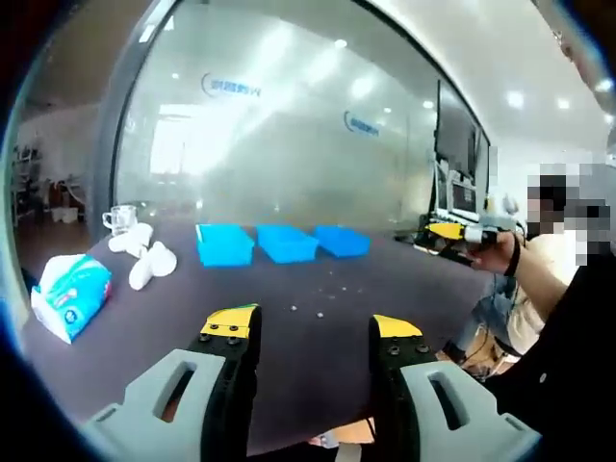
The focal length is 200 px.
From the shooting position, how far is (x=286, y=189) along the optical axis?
807 millimetres

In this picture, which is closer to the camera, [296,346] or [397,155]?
[296,346]

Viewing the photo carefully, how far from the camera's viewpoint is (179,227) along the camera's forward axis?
599 millimetres

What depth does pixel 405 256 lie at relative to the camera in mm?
662

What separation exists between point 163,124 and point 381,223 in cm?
116.8

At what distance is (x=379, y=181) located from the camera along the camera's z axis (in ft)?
3.471

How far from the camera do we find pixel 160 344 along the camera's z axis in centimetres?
15.4

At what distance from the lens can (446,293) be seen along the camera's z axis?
38.8 cm

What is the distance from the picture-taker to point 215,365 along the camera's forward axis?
5.4 cm

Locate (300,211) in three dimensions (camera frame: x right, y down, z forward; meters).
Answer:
(-0.055, -0.055, 0.863)

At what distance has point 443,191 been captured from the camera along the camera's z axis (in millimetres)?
936

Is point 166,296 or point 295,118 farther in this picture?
point 295,118

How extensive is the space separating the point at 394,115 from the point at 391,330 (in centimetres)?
124.0

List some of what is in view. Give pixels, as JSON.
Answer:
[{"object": "tissue pack", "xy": [69, 295]}]

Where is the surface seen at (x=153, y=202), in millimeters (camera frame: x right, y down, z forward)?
(-565, -76, 556)

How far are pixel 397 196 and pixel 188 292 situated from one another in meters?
1.179

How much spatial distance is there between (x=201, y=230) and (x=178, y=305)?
281 mm

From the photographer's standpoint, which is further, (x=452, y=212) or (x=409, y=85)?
(x=452, y=212)
